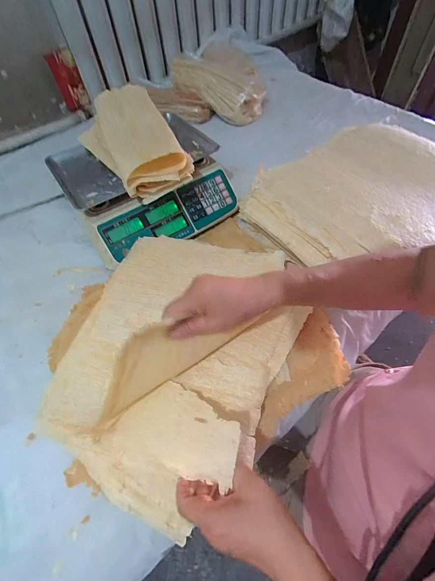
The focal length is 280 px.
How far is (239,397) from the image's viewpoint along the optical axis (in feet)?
1.24

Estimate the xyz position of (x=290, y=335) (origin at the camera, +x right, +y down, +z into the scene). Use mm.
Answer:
(111, 68, 416)

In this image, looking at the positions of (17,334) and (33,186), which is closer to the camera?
(17,334)

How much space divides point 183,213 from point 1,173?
0.57 metres

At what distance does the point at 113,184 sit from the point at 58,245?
0.20 metres

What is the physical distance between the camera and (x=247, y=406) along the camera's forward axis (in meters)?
0.37

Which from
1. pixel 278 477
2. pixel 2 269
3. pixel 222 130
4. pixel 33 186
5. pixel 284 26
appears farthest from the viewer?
pixel 284 26

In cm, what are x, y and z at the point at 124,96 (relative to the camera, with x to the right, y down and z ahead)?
(-19.4, -40.6, 58.7)

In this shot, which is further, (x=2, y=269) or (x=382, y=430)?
(x=2, y=269)

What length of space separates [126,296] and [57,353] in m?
0.16

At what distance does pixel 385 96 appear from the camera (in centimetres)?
217.0

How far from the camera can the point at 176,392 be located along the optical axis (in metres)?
0.37

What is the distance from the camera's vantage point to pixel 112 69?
941 millimetres

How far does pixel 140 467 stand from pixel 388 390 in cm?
30.2

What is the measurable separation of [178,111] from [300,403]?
0.91 meters

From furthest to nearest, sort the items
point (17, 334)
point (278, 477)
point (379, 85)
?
point (379, 85) > point (17, 334) > point (278, 477)

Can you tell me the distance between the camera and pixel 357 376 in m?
0.50

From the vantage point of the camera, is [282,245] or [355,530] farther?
[282,245]

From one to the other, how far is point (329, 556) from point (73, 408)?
0.38m

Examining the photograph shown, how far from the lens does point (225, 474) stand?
0.29 meters

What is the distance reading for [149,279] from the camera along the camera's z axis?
1.595ft

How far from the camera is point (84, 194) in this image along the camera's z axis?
56.2 centimetres

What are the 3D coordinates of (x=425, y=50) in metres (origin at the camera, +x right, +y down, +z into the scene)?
(1.311, -1.504, 1.743)
